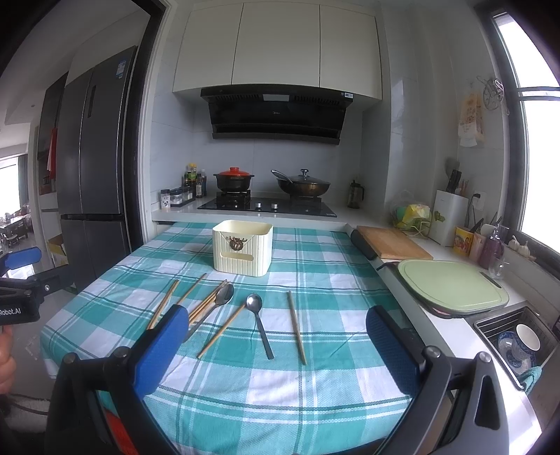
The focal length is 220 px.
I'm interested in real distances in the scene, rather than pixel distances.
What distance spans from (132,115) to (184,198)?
0.621 metres

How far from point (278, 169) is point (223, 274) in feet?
3.613

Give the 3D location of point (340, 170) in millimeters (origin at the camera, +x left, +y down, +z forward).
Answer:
(-470, -526, 1479)

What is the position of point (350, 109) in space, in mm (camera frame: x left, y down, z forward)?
(-547, -983, 1313)

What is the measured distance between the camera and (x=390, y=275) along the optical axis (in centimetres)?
53.4

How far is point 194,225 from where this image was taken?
3.326ft

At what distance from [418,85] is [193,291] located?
1.493 meters

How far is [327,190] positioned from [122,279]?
1.408 m

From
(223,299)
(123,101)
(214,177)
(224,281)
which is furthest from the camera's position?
(214,177)

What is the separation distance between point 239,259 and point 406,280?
45.3 centimetres

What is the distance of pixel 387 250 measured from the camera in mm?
634

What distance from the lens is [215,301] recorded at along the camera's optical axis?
1.584ft

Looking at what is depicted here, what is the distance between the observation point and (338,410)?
233 mm

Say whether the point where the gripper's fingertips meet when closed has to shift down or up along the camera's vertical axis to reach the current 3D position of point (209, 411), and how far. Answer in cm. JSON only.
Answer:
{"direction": "down", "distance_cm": 20.2}

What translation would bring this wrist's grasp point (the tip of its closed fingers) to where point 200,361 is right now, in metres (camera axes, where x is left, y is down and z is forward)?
(0.132, 0.168, 0.183)

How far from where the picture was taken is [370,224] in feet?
3.340

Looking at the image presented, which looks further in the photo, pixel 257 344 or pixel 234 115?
pixel 234 115

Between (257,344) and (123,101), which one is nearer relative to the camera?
(257,344)

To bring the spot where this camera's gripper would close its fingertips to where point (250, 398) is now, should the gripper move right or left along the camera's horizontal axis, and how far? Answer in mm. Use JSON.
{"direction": "left", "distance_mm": 40}

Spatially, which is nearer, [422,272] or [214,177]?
[422,272]

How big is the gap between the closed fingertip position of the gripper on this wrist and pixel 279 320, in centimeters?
33.8

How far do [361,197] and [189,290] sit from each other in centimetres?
126.1

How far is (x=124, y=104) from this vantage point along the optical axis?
2.518 ft

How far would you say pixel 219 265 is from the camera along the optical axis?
616 mm

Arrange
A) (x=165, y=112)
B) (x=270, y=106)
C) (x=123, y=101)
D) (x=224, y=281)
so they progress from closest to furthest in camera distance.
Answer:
1. (x=224, y=281)
2. (x=123, y=101)
3. (x=165, y=112)
4. (x=270, y=106)

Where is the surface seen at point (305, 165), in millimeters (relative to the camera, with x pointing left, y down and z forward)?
(-206, -555, 1484)

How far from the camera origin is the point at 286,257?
2.429 feet
